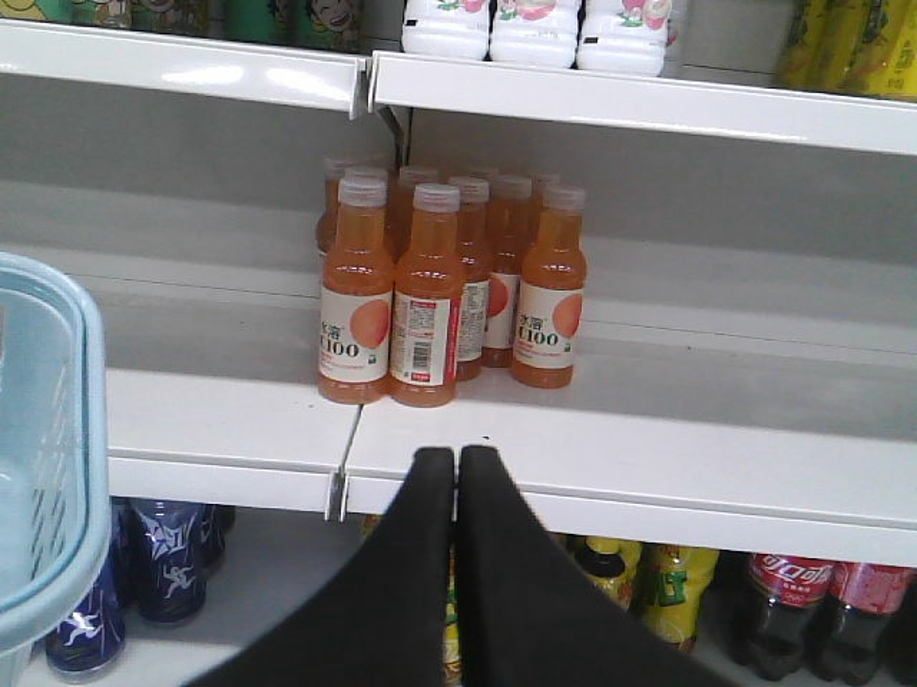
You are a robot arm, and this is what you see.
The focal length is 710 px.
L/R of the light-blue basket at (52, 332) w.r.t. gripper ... left
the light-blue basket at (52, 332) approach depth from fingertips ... 0.18 metres
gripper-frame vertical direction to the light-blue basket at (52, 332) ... down
